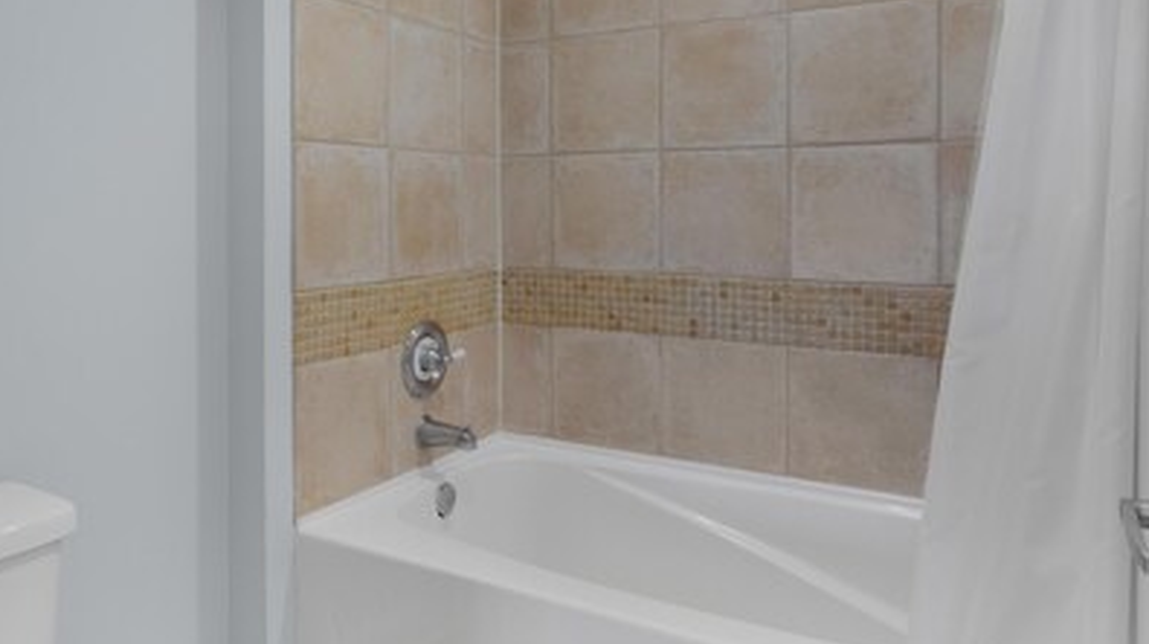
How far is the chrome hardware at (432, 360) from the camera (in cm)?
226.0
